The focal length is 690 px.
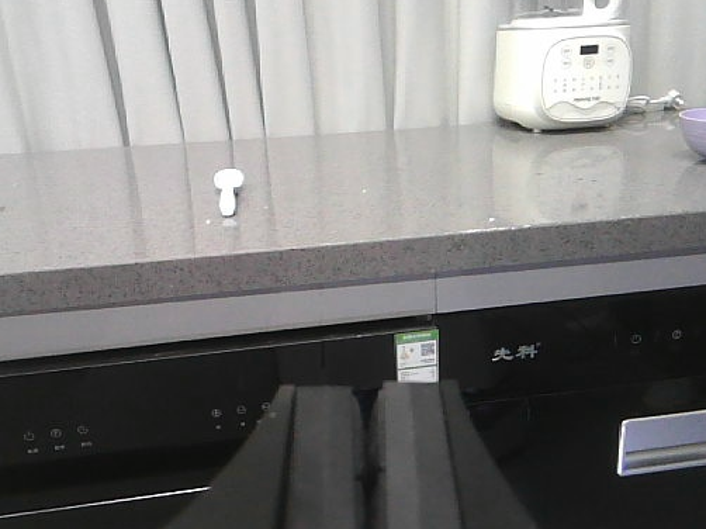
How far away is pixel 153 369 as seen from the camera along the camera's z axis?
26.76 inches

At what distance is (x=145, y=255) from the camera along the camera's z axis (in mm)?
661

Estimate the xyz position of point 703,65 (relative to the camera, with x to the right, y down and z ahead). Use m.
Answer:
(0.661, -0.375, 1.300)

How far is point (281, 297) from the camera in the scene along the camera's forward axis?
2.246 feet

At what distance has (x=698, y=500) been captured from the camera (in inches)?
32.88

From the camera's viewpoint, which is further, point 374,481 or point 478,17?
point 478,17

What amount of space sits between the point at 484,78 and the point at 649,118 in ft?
0.98

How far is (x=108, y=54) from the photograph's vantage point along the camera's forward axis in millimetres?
1206

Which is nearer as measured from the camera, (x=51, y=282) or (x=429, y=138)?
(x=51, y=282)

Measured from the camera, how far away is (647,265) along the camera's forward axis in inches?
28.35

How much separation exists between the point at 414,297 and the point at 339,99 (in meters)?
0.66

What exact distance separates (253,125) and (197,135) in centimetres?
10.1

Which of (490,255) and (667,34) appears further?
(667,34)

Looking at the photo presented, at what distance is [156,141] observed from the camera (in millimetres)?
1236

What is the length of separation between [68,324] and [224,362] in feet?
0.49

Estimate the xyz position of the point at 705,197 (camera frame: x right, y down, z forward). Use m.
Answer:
(0.376, -0.071, 0.738)

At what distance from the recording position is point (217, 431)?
713 mm

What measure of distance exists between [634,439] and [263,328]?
44.5cm

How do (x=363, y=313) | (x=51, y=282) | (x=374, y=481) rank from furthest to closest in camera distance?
(x=363, y=313) > (x=51, y=282) > (x=374, y=481)

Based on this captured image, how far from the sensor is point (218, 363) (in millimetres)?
688

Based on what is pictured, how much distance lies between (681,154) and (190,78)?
2.595 feet

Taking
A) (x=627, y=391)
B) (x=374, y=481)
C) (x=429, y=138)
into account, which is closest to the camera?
(x=374, y=481)

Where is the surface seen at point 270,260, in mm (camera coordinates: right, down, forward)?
(-78, -3, 663)
